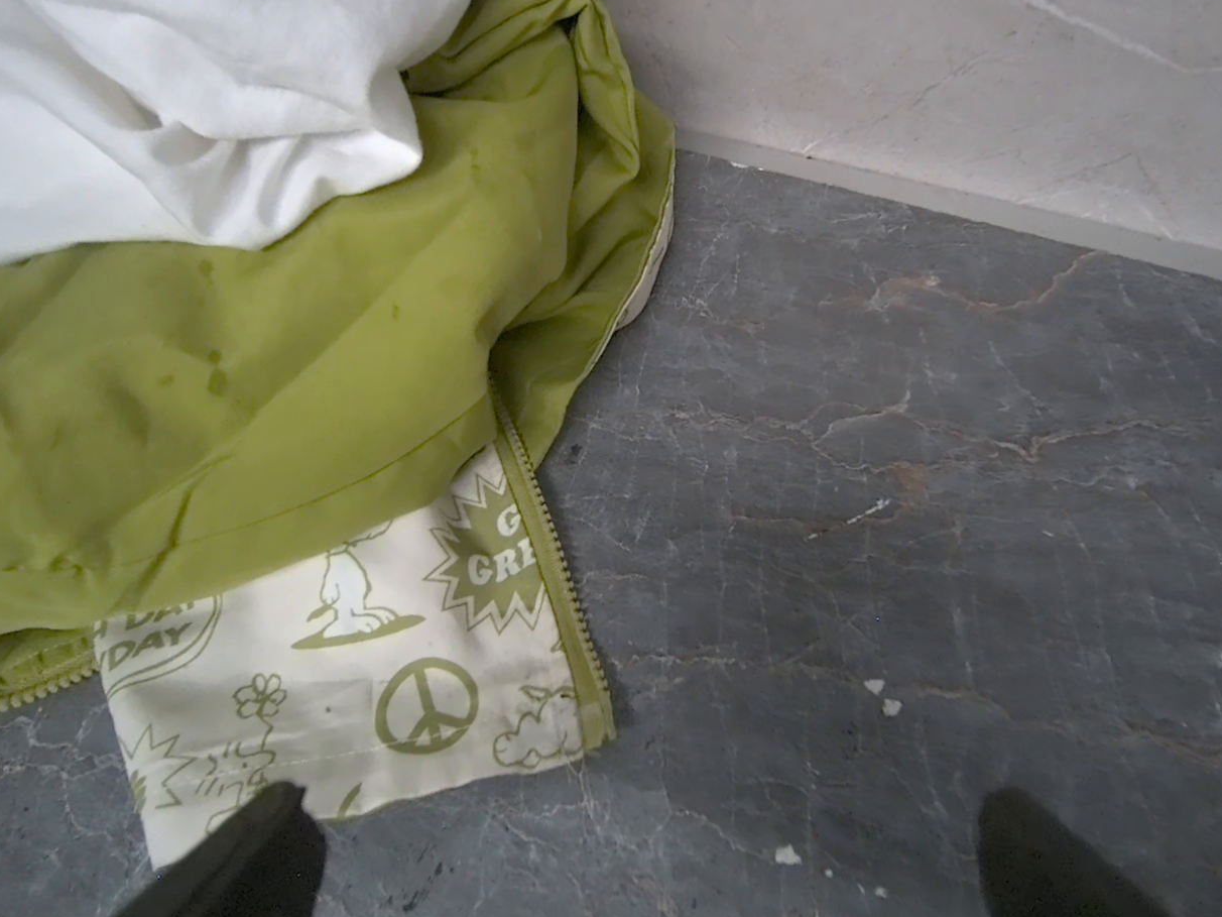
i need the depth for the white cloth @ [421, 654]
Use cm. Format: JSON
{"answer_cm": 21}
